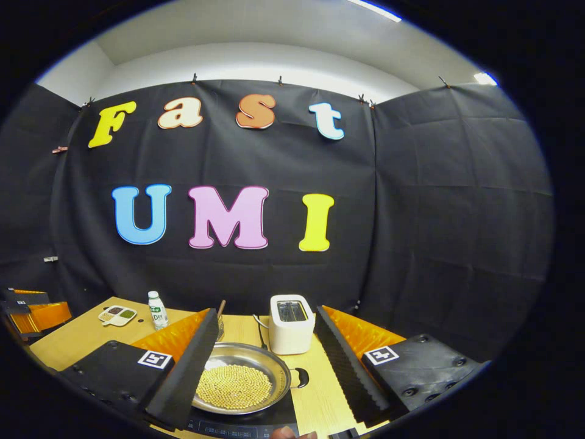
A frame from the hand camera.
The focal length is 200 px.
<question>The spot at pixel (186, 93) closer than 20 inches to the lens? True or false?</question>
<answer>false</answer>
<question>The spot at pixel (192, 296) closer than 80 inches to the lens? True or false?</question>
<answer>true</answer>
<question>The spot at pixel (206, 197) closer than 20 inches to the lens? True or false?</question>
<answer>false</answer>
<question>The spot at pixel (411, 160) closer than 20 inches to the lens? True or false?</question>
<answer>false</answer>
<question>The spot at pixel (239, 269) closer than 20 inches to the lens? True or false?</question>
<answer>false</answer>
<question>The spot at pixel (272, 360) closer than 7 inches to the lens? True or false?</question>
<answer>false</answer>
